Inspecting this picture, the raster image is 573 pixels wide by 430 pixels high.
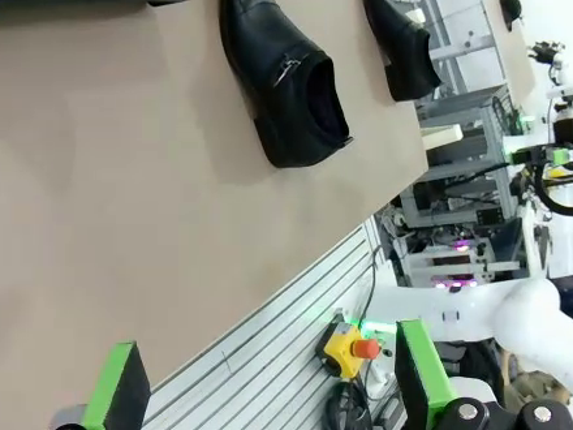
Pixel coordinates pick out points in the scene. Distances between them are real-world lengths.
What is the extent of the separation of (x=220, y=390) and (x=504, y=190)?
2.017 metres

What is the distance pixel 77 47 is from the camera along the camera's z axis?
0.391 m

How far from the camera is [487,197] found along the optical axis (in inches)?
99.53

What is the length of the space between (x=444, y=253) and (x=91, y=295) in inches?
103.49

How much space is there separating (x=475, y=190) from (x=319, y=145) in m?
2.285

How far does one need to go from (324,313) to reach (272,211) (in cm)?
36.3

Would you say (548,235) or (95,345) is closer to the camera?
(95,345)

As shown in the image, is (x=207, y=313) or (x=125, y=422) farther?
(x=207, y=313)

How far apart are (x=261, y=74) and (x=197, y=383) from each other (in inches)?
16.85

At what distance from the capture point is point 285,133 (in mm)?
556

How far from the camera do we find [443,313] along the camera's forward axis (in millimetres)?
871

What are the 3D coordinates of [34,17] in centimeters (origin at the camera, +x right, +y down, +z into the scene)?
(-22.4, -17.7, 35.5)

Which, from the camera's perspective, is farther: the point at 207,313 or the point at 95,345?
the point at 207,313

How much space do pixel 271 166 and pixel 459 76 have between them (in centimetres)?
343.2

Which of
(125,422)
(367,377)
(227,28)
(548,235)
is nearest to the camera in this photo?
(125,422)

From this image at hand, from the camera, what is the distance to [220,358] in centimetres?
67.5

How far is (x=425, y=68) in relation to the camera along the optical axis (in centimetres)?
86.9

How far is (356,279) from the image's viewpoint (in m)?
0.984

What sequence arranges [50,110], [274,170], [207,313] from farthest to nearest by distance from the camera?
[274,170] → [207,313] → [50,110]

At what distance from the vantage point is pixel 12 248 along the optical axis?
332 millimetres

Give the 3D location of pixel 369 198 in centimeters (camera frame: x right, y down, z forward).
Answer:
(14.0, -2.7, 79.3)

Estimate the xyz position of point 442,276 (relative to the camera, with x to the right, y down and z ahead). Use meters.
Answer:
(0.947, 0.375, 2.757)

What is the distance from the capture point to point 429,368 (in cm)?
11.5
